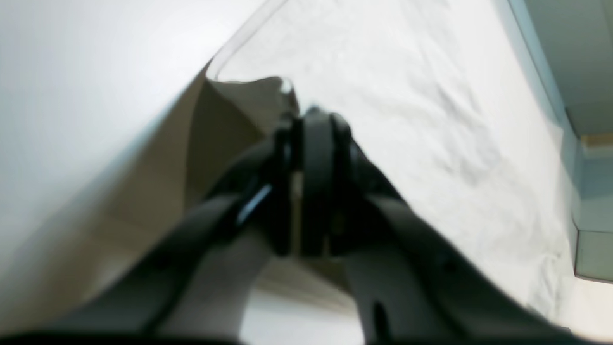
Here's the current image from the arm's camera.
Prompt: How much larger is the depth of point (225, 111) than that of point (120, 215)?
[A] 0.7 in [B] 2.4 in [C] 1.3 in
Response: C

Prompt: I want to know how far point (14, 323) is from the t-shirt at pixel (399, 83).
[A] 13.1 in [B] 7.6 in
Response: A

Prompt: How far is the t-shirt at pixel (399, 83) from where the picture was taken?
[A] 59.7 in [B] 22.2 in [C] 36.4 in [D] 13.5 in
Response: D

Prompt: What depth does the camera see point (584, 190) at?
[A] 30.0 in [B] 51.5 in [C] 17.4 in
Response: A

Prompt: What is the Euclidean distance between point (584, 190) and point (85, 36)?
[A] 37.1 in [B] 61.4 in
Response: A

Prompt: Estimate how far from the lens point (85, 36) is.
[A] 7.3 in [B] 4.4 in [C] 2.7 in
Response: A

Prompt: does point (14, 323) sit closer to the lens than point (295, 299) does
[A] Yes [B] No
Response: A

